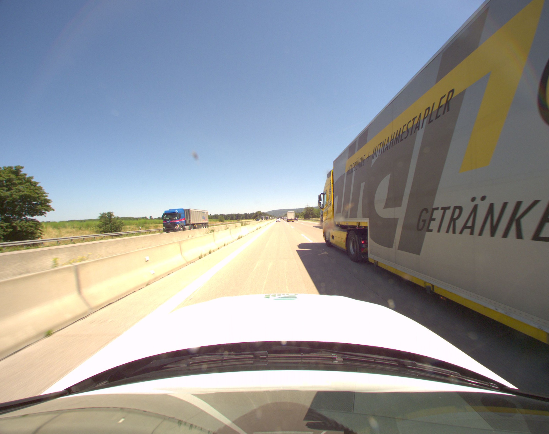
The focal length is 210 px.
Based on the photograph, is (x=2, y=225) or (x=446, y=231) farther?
(x=2, y=225)

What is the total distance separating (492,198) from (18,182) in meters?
35.7

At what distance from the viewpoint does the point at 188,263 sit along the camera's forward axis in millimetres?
7015

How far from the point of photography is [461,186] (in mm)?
2808

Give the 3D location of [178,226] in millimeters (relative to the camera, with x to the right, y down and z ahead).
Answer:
(-15703, 1645, 32380)

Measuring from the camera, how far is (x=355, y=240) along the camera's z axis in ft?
22.0

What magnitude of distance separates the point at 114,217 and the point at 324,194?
38375 mm

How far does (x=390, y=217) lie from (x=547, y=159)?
8.94ft

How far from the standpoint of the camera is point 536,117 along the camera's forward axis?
77.8 inches

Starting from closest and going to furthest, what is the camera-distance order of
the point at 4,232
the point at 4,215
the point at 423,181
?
1. the point at 423,181
2. the point at 4,232
3. the point at 4,215

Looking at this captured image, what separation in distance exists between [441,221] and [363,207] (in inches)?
117

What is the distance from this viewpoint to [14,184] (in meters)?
21.4

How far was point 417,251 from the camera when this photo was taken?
3.70m

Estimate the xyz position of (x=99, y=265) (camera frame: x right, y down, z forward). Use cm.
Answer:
(-338, 92, 389)

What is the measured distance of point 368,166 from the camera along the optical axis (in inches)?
223

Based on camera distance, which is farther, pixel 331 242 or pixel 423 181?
pixel 331 242

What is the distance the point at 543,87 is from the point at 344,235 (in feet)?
20.4

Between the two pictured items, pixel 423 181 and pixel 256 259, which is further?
pixel 256 259

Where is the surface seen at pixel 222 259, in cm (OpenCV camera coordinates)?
(-212, 162, 776)

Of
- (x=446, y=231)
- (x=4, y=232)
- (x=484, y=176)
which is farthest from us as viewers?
(x=4, y=232)

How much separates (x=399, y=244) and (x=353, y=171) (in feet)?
10.7

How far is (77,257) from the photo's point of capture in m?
5.64

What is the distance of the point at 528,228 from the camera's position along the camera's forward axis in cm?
208
